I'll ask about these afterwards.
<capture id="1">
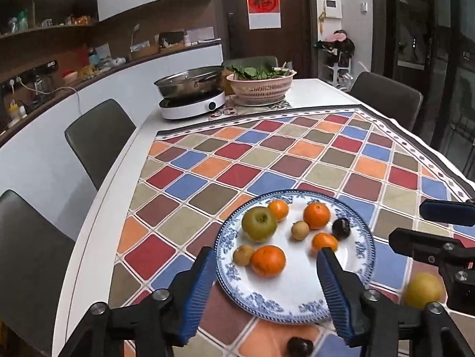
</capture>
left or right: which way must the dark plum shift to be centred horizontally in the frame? left
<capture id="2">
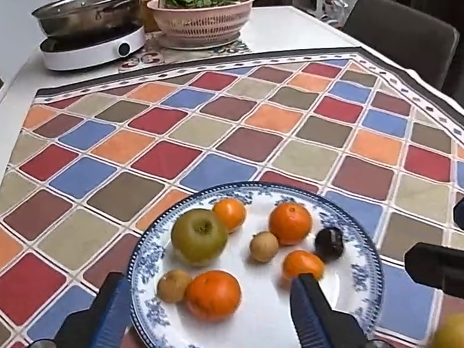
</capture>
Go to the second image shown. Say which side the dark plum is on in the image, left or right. right
